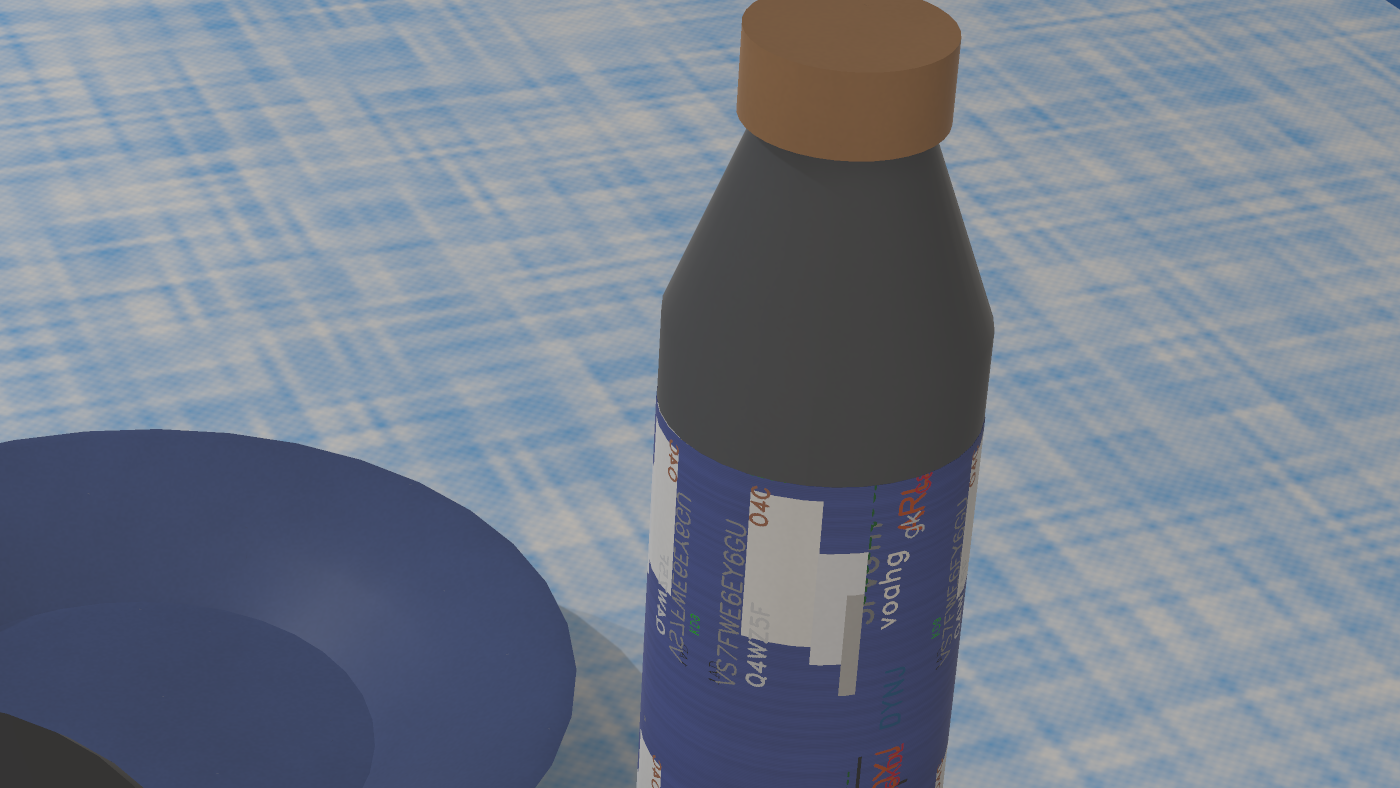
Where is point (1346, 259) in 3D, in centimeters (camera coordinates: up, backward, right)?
(3.0, -67.7, 14.6)

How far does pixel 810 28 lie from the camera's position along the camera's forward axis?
0.406 meters

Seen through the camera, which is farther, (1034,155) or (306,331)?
(1034,155)

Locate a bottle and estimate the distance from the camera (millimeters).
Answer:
(818, 421), 411 millimeters

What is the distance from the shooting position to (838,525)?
419 mm

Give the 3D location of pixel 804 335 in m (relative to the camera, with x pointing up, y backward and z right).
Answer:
(0.008, -0.408, 0.014)

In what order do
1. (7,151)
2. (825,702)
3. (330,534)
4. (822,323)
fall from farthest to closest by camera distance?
(7,151) → (330,534) → (825,702) → (822,323)

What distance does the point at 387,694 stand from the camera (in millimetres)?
505

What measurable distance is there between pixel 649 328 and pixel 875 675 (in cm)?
20.8

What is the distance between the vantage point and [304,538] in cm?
53.4

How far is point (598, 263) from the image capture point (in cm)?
65.6

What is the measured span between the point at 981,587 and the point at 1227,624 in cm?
4.5

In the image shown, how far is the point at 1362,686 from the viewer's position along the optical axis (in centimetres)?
53.2

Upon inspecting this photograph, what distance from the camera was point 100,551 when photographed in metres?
0.533

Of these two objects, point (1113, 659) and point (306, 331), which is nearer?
point (1113, 659)

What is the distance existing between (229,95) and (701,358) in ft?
1.093

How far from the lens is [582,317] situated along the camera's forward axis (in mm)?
635

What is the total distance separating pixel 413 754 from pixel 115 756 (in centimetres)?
4.9
